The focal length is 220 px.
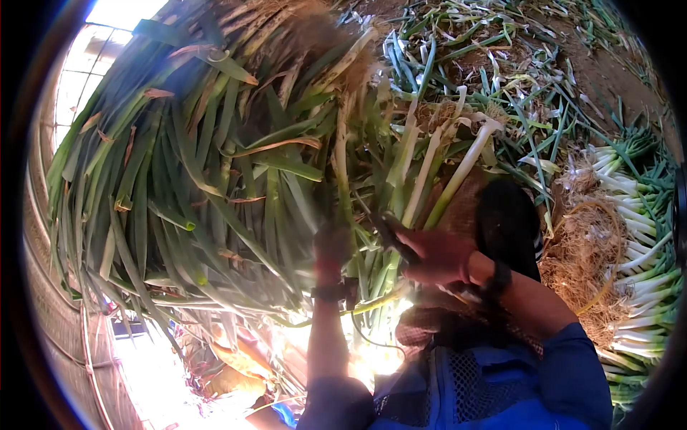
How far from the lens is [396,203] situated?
1.791ft

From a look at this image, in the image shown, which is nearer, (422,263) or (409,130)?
(422,263)

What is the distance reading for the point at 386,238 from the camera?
15.31 inches

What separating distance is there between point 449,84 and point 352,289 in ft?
2.91

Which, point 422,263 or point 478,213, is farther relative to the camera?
point 478,213

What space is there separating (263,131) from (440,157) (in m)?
0.44

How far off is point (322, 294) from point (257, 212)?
234 millimetres

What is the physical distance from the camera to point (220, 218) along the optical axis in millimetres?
384

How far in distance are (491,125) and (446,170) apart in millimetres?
174

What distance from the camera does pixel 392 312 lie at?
22.43 inches

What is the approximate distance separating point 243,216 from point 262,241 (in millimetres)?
75

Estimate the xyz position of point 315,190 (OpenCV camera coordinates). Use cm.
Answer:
(-10.5, -6.8, 53.2)

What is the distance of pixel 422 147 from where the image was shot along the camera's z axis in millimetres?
541

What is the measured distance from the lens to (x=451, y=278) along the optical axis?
0.30 meters

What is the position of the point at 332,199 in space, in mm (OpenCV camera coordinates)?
(-68, -49, 567)

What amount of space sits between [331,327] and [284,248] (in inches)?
7.73

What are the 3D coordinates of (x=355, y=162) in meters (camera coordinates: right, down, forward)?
(-0.009, -0.152, 0.581)

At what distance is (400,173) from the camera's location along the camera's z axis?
54.2 cm

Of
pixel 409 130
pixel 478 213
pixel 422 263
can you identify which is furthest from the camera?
pixel 409 130

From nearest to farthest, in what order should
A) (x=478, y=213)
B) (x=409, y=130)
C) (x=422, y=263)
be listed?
(x=422, y=263) < (x=478, y=213) < (x=409, y=130)

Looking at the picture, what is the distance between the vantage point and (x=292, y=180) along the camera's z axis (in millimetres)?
448

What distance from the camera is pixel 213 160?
1.200 ft
